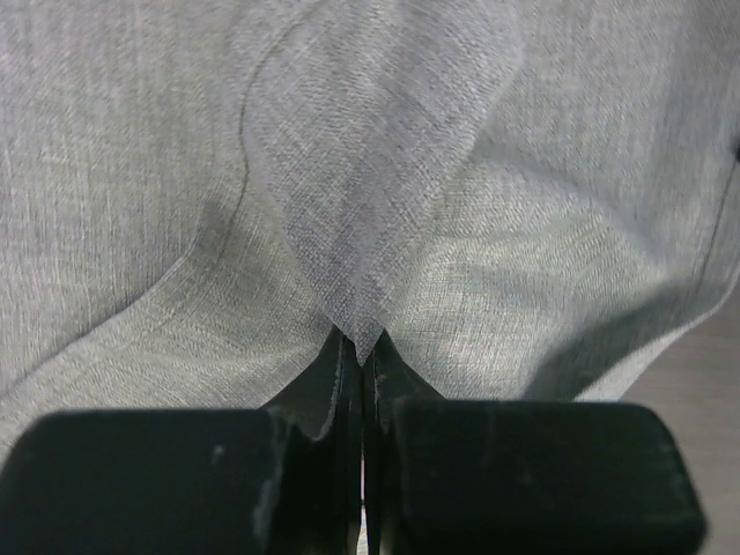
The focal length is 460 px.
Question: In image terms, is the cloth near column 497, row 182 left of the end effector?
[a] Yes
[b] No
Answer: [b] No

Question: Report the distance the cloth lies ahead of the fingertips along the gripper's heading.
[a] 2.7cm
[b] 3.9cm
Answer: [b] 3.9cm

